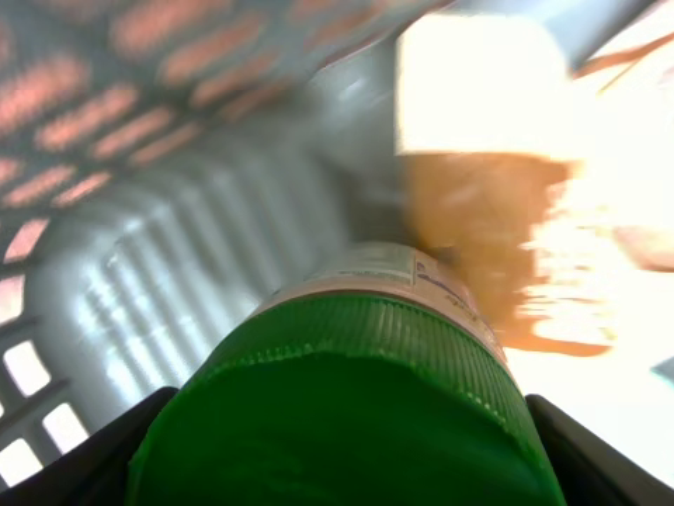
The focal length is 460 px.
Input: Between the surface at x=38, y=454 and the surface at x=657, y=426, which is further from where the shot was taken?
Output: The surface at x=657, y=426.
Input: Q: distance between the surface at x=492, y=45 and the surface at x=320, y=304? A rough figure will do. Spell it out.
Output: Six inches.
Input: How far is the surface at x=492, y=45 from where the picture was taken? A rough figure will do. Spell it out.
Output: Seven inches.
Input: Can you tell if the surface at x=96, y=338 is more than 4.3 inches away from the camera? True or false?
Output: True.
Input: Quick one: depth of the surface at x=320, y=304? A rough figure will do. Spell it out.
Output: Three inches.
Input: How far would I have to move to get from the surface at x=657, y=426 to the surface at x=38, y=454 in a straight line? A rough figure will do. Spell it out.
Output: Ten inches.
